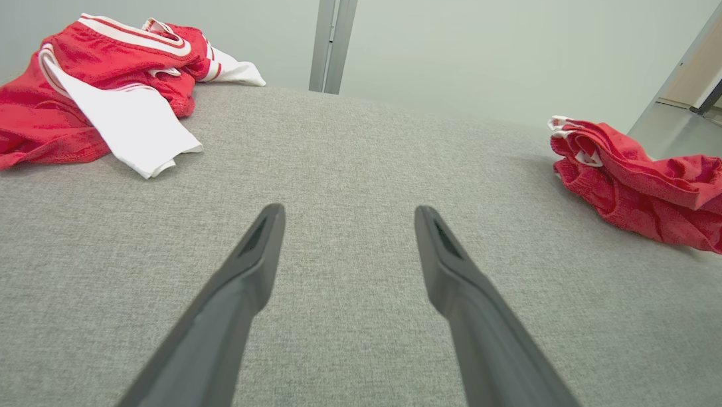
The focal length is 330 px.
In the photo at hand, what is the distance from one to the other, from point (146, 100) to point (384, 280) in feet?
0.791

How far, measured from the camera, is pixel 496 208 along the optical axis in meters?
0.300

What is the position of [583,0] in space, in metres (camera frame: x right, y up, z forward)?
(0.525, 0.478, 0.766)

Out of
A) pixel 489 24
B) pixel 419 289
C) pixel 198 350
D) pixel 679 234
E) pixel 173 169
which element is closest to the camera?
pixel 198 350

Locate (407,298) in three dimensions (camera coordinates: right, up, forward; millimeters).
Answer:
(29, -60, 208)

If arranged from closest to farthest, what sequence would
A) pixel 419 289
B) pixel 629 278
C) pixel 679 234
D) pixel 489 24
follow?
pixel 419 289
pixel 629 278
pixel 679 234
pixel 489 24

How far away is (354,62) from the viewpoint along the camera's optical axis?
0.756m

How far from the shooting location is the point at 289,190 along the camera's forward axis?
10.00 inches

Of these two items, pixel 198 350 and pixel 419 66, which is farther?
pixel 419 66

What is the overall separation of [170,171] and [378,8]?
62.8 cm

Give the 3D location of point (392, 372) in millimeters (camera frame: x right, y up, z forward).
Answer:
(17, -91, 176)

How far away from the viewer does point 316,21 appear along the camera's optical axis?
2.247ft

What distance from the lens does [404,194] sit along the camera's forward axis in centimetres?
28.4

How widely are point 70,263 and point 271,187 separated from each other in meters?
0.135

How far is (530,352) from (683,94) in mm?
4650

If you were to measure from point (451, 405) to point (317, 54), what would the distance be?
0.728 metres

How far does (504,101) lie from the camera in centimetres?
90.3

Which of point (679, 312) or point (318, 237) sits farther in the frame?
point (679, 312)

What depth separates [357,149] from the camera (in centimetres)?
32.3

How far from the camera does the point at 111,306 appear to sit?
0.526 ft

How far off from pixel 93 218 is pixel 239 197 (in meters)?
0.092

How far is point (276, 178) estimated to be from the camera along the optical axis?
262mm
